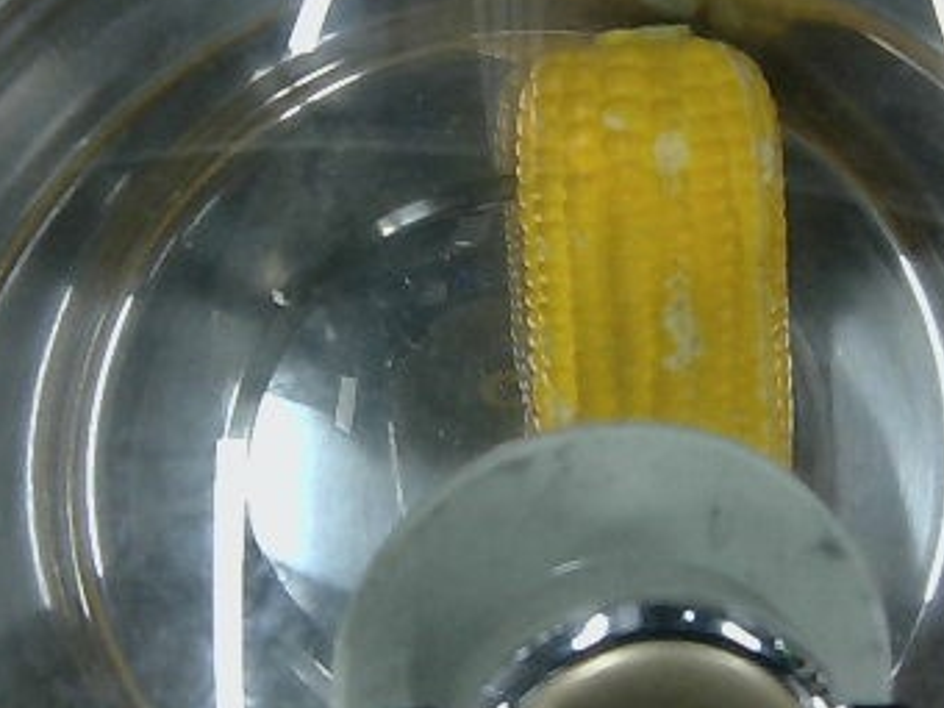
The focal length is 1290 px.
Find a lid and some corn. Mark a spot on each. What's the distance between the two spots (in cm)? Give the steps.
Lid: pixel (134, 323), depth ≈ 22.8 cm
Corn: pixel (651, 312), depth ≈ 23.5 cm
Offset in the image plane ≈ 9.2 cm
Depth offset = 23.5 - 22.8 = 0.7 cm
Distance = √(offset in the image plane² + depth offset²) = √(9.2² + 0.7²) = 9.2 cm
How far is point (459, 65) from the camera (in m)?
0.224
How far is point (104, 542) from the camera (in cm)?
23.1
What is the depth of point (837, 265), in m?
0.250
